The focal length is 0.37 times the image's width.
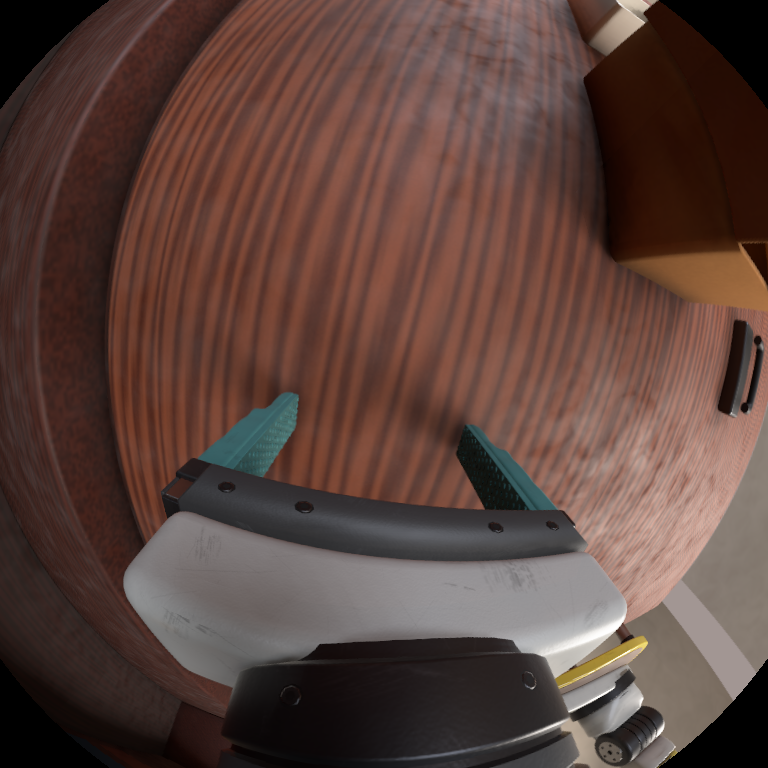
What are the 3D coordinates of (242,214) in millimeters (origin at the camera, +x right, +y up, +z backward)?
(-95, 114, -151)

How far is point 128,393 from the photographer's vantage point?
178 mm

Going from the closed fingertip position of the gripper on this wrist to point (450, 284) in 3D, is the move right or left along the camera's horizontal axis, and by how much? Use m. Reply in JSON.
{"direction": "right", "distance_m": 0.044}

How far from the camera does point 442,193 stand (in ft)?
0.500

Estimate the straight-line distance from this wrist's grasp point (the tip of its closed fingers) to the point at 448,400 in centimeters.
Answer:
4.9

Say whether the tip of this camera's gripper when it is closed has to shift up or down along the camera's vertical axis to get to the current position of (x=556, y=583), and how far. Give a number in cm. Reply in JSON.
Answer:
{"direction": "down", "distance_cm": 1.7}

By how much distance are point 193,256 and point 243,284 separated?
0.050 meters

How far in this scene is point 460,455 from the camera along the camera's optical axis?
0.181 meters

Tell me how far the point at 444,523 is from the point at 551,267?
0.607ft

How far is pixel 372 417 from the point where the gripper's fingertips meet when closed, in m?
0.009

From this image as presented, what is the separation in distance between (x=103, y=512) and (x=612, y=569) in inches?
26.65

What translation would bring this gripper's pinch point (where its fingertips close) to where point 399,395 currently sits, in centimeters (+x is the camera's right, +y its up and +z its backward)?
(1.2, 2.0, -0.1)

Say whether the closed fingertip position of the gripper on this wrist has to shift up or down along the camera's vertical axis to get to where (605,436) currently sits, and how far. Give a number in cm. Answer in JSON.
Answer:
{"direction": "down", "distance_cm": 2.0}

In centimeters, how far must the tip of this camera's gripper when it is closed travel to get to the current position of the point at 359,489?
5.6

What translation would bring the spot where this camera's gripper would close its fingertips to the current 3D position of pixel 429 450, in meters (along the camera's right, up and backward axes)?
(0.034, -0.019, -0.011)

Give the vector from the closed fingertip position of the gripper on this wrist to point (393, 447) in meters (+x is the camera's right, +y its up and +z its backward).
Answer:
(0.009, -0.016, -0.010)

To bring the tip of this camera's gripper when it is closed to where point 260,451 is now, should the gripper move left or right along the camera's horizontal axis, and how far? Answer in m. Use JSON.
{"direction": "left", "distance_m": 0.052}

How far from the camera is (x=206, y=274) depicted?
160mm

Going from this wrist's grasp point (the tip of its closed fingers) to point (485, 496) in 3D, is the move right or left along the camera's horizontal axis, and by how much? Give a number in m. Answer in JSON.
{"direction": "right", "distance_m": 0.055}

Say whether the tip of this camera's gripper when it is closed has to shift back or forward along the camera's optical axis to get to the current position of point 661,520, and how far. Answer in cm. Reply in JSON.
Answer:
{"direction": "forward", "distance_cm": 6.2}
